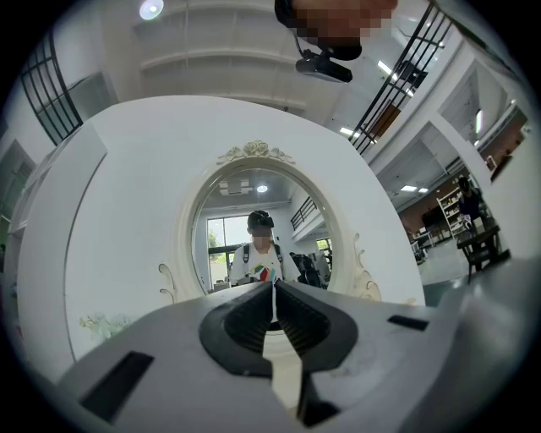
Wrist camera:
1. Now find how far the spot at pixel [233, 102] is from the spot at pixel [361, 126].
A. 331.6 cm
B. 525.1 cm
A. 331.6 cm
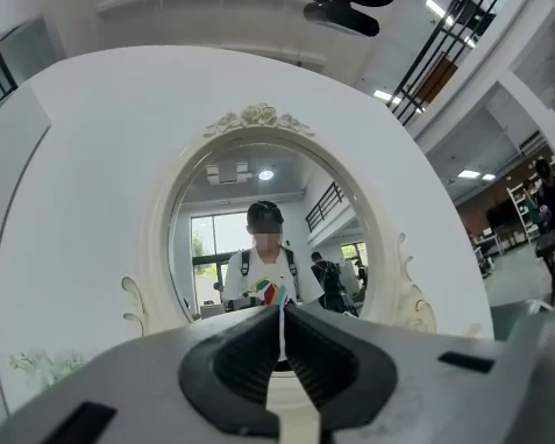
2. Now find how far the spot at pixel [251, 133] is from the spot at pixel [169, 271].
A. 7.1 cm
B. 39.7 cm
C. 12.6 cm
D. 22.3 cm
B. 39.7 cm
